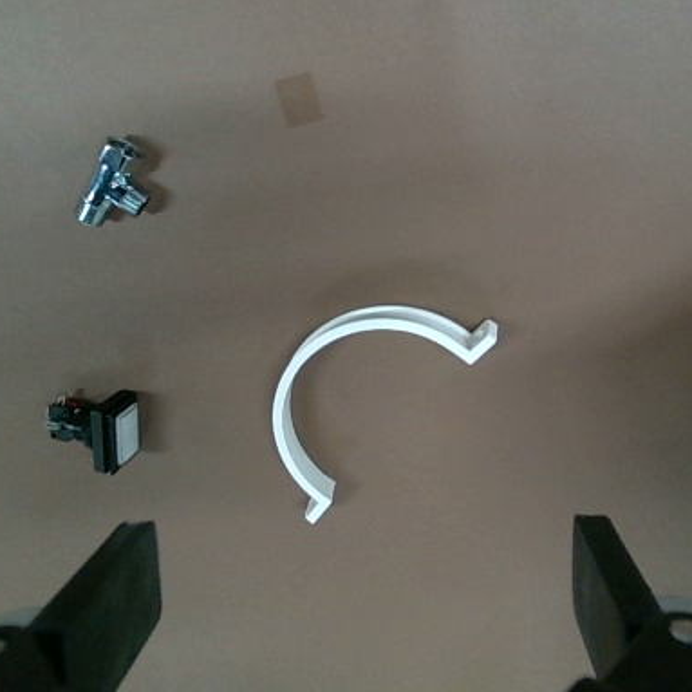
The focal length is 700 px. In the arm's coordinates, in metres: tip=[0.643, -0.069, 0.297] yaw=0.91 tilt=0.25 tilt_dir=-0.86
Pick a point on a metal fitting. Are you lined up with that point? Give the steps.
Metal fitting: at (111, 179)
Where the gripper would land: (420, 207)
Gap right in the image ≈ -0.193 m
Gap up in the image ≈ 0.023 m
Image right, in the arm's axes = (cos(yaw), sin(yaw)) = (cos(0.91), sin(0.91)) = (0.614, 0.790)
Image up, in the arm's axes = (-sin(yaw), cos(yaw)) = (-0.790, 0.614)
Move = gap right × image right + gap up × image up = -0.193 × (0.614, 0.790) + 0.023 × (-0.790, 0.614) = (-0.137, -0.138) m
Goal = tip + move = (0.643, -0.069) + (-0.137, -0.138) = (0.506, -0.207) m
Distance to move = √((-0.137)² + (-0.138)²) = 0.194 m
Lined up (within 0.02 m)? 0.194 ≥ 0.02, so no
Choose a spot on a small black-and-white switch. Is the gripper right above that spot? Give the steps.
Small black-and-white switch: at (103, 430)
Where the gripper would land: (420, 207)
Gap right in the image ≈ -0.216 m
Gap up in the image ≈ -0.145 m
Image right, in the arm's axes = (cos(yaw), sin(yaw)) = (cos(0.91), sin(0.91)) = (0.614, 0.790)
Image up, in the arm's axes = (-sin(yaw), cos(yaw)) = (-0.790, 0.614)
Move = gap right × image right + gap up × image up = -0.216 × (0.614, 0.790) + (-0.145) × (-0.790, 0.614) = (-0.018, -0.260) m
Goal = tip + move = (0.643, -0.069) + (-0.018, -0.260) = (0.625, -0.329) m
Distance to move = √((-0.018)² + (-0.260)²) = 0.261 m
Lined up (within 0.02 m)? 0.261 ≥ 0.02, so no
